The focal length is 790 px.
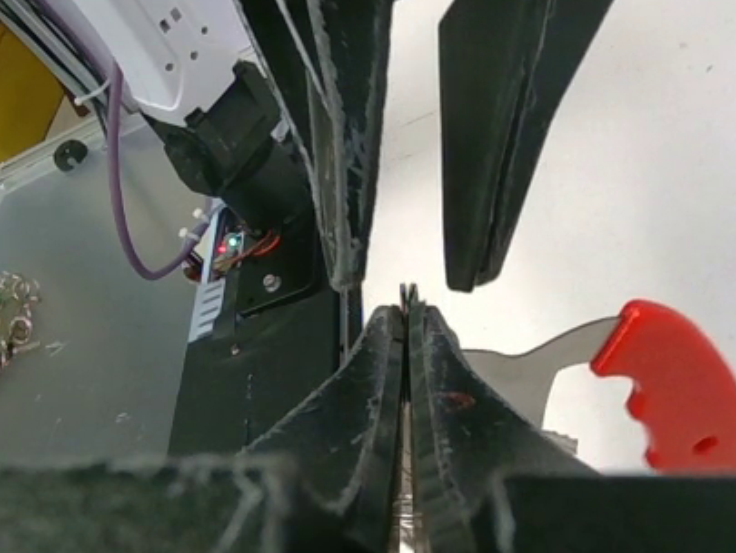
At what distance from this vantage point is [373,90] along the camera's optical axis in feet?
0.457

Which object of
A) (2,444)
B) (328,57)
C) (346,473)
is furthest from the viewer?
(2,444)

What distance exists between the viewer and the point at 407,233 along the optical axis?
22.41 inches

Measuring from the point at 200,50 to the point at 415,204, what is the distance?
0.189m

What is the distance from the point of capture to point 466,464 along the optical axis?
0.075 metres

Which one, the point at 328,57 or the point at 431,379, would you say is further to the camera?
the point at 328,57

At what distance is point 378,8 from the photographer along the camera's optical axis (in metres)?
0.131

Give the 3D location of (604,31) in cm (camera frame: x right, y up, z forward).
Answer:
(18.7, 19.3, 59.7)

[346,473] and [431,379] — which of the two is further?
[431,379]

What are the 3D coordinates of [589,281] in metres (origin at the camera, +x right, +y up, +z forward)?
(0.133, -0.002, 0.463)

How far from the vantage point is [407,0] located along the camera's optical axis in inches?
30.71

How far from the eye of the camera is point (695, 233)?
44.4cm

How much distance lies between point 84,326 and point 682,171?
1.684ft

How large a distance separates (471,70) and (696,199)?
34.5 cm

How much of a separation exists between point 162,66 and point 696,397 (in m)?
0.436

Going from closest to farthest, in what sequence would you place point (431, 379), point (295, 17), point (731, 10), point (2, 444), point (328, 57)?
point (431, 379), point (328, 57), point (295, 17), point (731, 10), point (2, 444)

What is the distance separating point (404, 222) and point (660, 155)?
0.187 metres

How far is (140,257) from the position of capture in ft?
2.389

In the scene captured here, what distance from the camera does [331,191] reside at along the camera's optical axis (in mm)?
155

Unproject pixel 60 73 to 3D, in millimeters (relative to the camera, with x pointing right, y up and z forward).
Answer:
(-343, 228, 886)

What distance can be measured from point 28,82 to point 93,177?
244.4 centimetres

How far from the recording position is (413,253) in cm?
55.4

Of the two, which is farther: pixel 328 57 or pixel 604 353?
pixel 604 353
